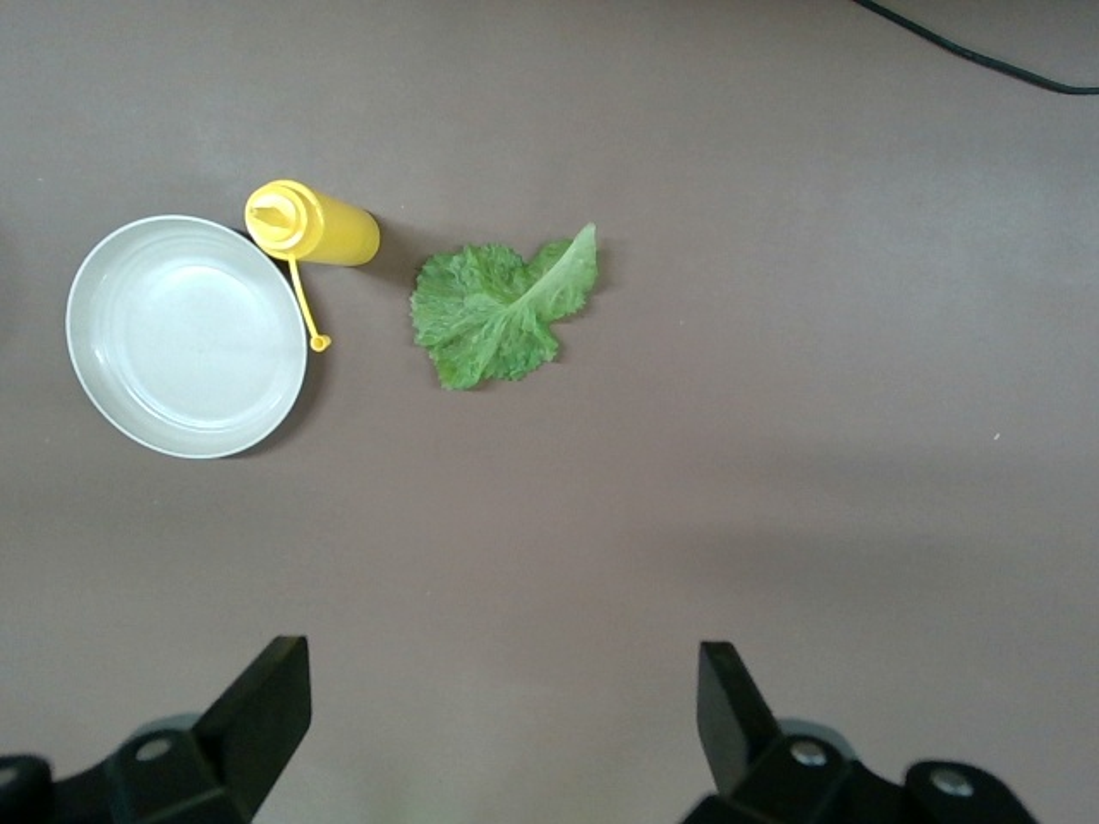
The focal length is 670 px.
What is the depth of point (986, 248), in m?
0.528
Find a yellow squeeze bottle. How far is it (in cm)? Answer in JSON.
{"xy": [299, 224], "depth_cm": 39.7}
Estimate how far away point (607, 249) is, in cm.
53.8
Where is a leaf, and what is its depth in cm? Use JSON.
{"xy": [486, 308], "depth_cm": 52.9}
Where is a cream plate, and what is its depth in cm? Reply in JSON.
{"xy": [184, 333], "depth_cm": 55.8}
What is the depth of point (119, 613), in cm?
61.7
